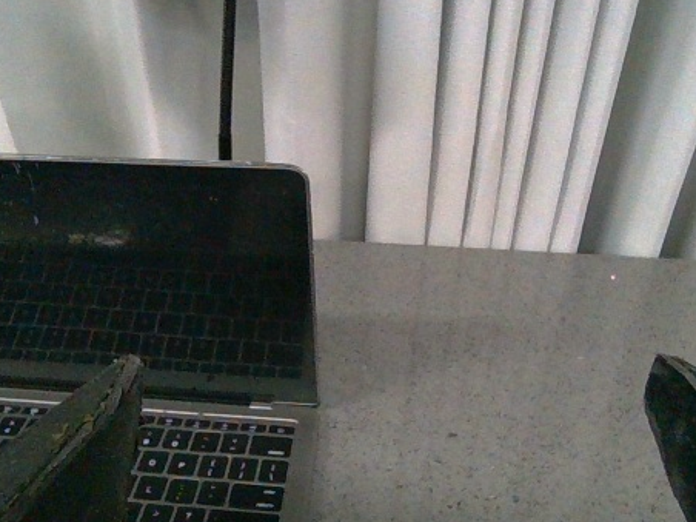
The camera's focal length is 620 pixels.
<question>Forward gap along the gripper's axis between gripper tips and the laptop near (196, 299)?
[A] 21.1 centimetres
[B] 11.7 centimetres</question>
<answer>A</answer>
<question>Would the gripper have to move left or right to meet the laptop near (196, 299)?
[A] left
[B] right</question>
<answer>A</answer>
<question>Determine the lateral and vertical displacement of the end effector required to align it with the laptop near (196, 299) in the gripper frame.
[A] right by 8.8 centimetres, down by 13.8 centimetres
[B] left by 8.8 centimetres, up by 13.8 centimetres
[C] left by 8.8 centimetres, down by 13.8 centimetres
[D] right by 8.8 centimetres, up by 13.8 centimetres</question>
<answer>C</answer>
